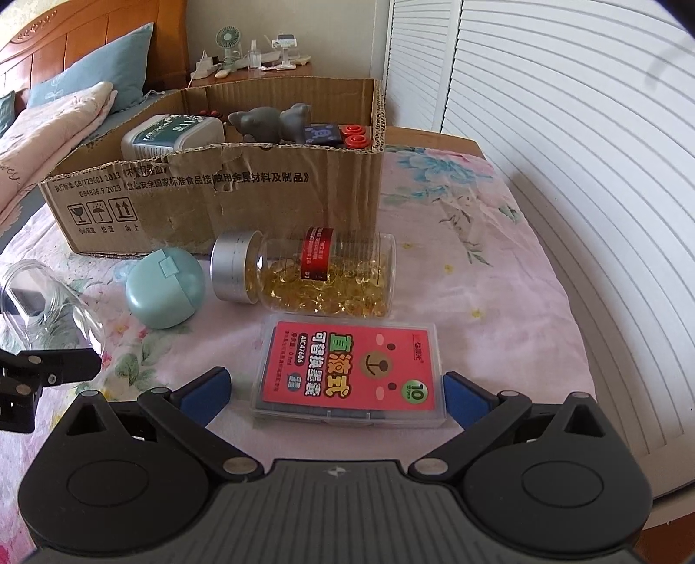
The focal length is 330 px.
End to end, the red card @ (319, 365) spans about 7.8 centimetres.
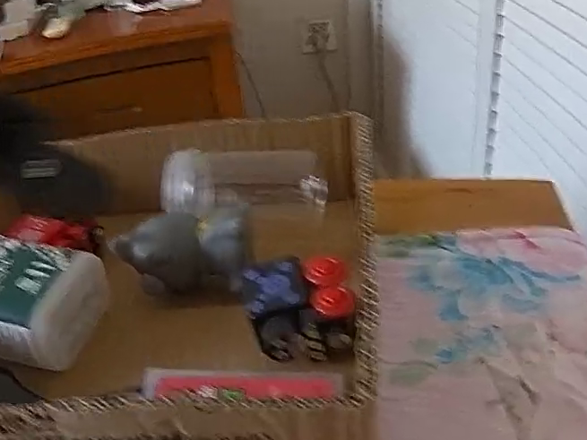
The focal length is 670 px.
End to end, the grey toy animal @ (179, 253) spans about 7.0 centimetres.
